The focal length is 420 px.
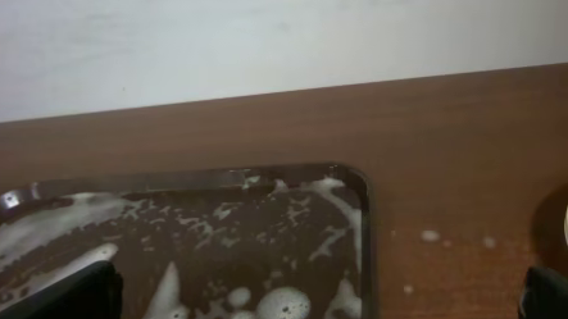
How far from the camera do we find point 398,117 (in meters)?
0.504

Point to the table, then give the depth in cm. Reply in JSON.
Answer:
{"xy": [463, 146], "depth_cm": 42.7}

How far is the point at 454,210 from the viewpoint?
35.0cm

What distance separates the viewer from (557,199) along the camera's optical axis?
338 millimetres

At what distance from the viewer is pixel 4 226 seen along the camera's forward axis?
0.450 metres

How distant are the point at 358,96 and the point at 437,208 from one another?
10.02 inches

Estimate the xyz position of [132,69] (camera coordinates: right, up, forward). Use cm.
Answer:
(-22.7, 13.7, 64.1)

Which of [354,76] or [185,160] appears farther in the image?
[354,76]

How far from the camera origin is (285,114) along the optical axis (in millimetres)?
564

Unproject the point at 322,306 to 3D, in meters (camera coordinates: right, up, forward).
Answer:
(0.027, -0.101, 0.292)

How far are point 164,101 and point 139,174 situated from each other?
0.226 m

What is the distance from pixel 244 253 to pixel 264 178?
0.099 meters

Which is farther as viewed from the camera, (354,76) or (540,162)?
(354,76)

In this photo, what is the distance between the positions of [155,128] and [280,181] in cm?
25.4

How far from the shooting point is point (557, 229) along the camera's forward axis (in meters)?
0.311

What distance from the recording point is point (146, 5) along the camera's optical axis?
58.4 cm

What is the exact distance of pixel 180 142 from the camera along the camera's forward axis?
546 mm

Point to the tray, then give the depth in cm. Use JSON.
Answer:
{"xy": [363, 238], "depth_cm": 33.8}

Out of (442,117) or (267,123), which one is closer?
(442,117)
